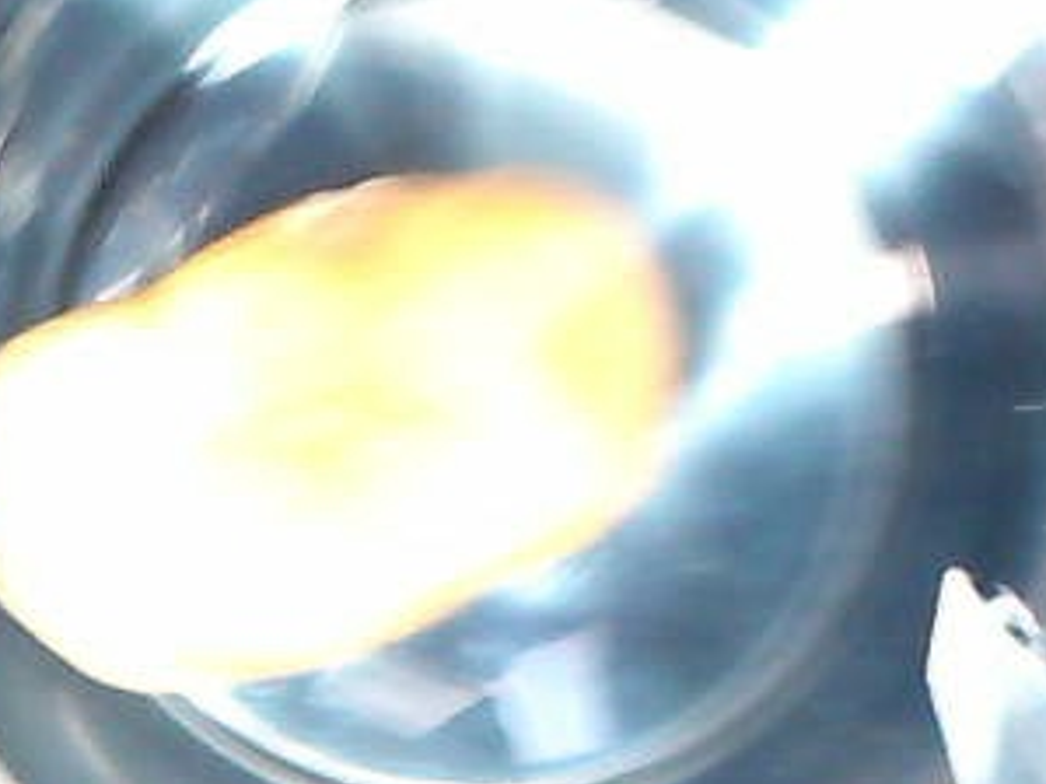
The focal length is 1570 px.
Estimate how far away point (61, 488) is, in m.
0.187
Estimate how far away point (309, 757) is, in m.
0.228
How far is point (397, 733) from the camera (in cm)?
22.6
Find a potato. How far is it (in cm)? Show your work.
Position in the image: (239, 470)
Opposite edges: (232, 236), (419, 627)
Span in the image = √((419 − 232)² + (627 − 236)²) = 433 px
True span ≈ 5.3 cm
Distance = focal length × true span / span in the image = 1570 × 5.3 / 433 = 19.2 cm
